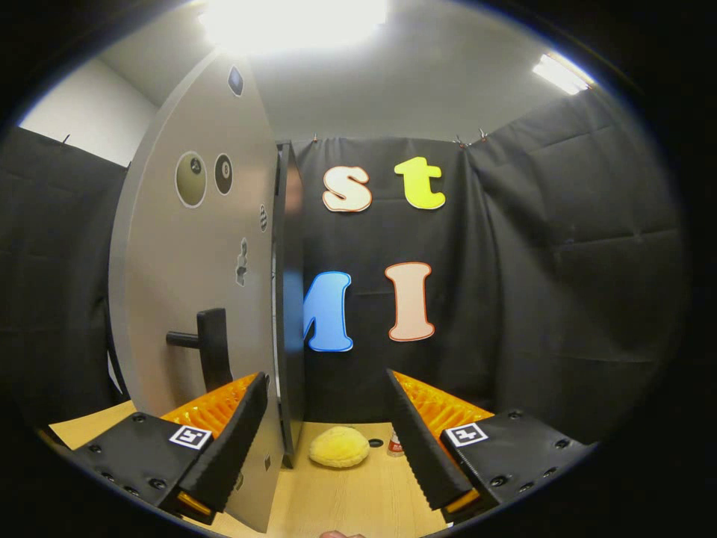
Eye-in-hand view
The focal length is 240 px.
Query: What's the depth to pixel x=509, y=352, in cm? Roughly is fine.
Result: The depth is 63 centimeters.
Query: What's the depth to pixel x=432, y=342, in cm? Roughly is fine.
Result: The depth is 74 centimeters.
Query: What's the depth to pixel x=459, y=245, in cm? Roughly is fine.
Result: The depth is 78 centimeters.
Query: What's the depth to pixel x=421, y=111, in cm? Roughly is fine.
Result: The depth is 109 centimeters.
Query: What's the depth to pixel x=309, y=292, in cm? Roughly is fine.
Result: The depth is 78 centimeters.
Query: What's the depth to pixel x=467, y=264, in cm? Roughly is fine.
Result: The depth is 76 centimeters.
